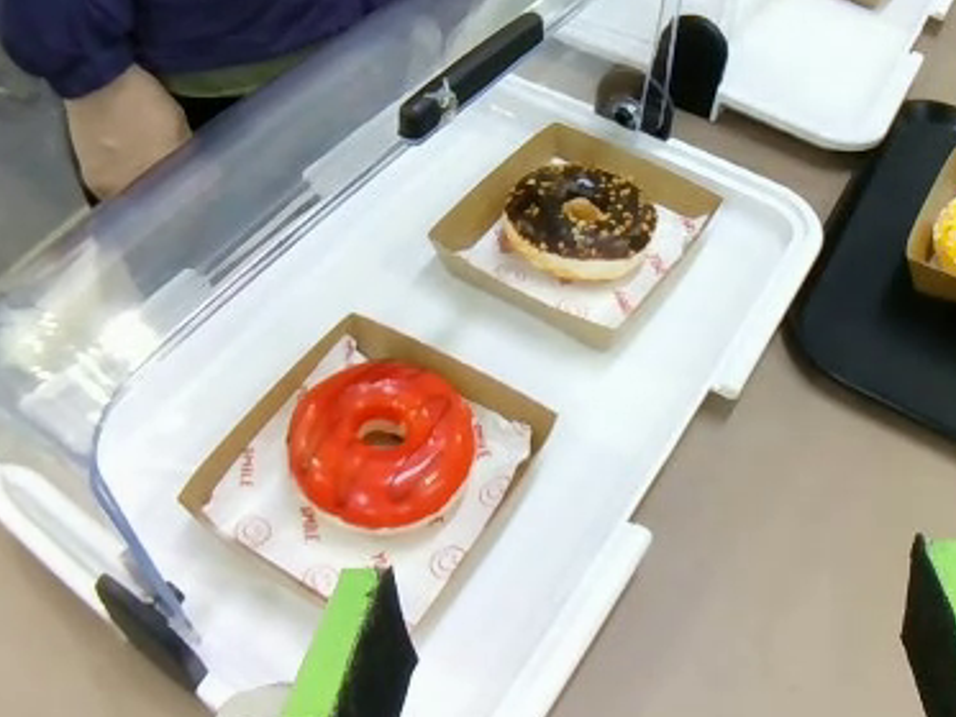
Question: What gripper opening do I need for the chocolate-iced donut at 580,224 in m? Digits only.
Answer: 0.089

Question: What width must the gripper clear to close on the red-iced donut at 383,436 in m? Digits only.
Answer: 0.090

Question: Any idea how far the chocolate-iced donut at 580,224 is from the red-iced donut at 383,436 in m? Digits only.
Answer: 0.187

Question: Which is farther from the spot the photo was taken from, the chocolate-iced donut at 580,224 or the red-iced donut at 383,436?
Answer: chocolate-iced donut

